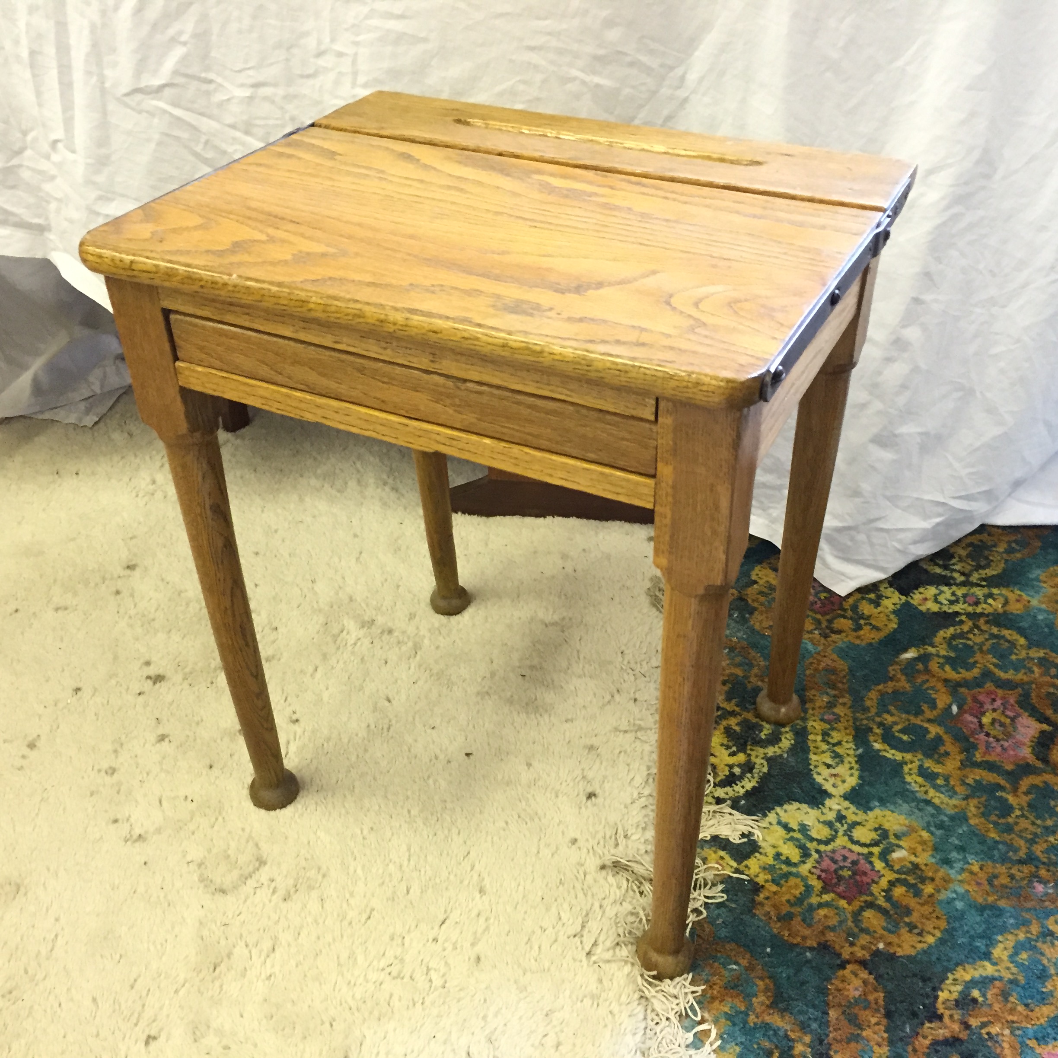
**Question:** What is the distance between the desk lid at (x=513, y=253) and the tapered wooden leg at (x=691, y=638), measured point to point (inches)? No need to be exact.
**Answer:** 15 in

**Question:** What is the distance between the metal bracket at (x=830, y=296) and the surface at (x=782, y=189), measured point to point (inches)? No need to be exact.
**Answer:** 9 in

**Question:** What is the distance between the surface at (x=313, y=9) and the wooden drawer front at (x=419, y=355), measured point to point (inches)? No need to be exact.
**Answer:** 33 in

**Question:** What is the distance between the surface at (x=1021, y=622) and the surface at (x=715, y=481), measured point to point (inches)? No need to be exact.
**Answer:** 39 in

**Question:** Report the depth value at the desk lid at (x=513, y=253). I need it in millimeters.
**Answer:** 1470 mm

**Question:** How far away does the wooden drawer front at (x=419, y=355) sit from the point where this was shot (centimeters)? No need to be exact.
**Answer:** 142 cm

